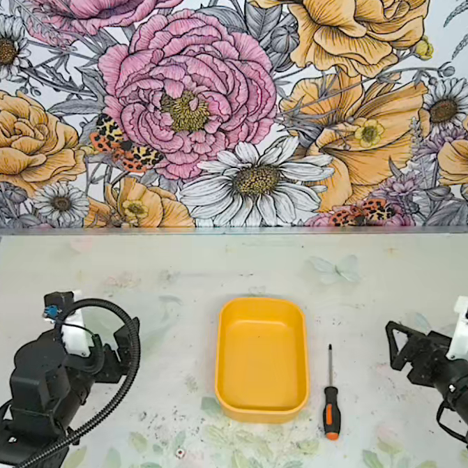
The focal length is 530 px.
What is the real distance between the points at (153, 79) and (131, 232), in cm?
39.7
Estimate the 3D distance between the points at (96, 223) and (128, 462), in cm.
60.4
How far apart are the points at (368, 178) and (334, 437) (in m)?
0.573
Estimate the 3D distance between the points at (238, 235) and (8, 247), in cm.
53.5
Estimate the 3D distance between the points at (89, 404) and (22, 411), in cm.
34.7
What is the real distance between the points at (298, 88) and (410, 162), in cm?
31.1
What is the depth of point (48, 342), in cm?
63.7
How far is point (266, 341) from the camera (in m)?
1.047
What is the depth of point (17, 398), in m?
0.608
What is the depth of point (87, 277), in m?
1.163
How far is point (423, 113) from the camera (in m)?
1.046
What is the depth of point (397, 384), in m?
0.986
